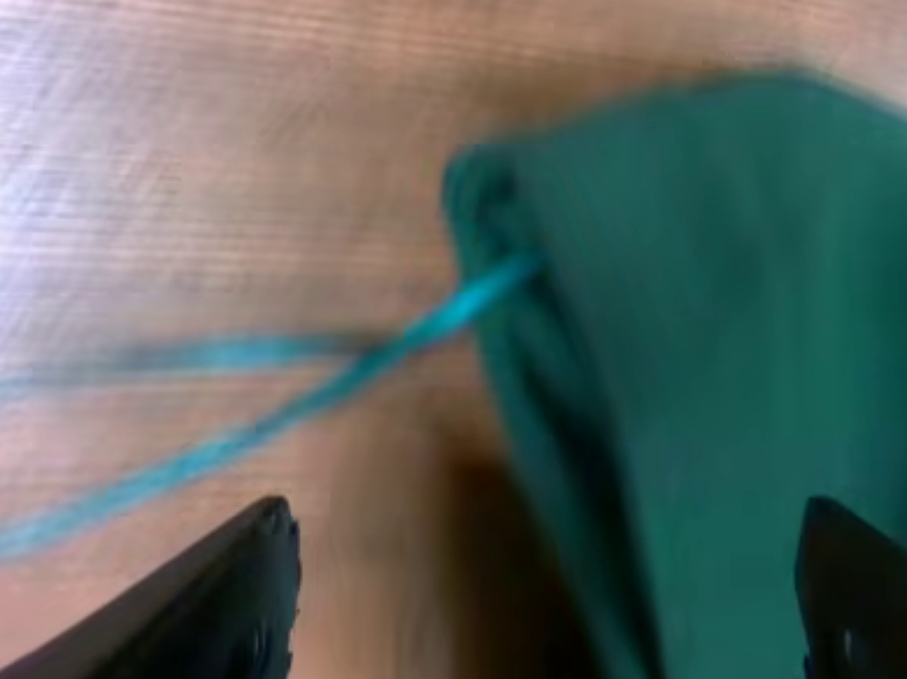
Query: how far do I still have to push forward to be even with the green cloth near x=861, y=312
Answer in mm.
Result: It's 76mm.
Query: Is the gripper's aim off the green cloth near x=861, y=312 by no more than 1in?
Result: nope
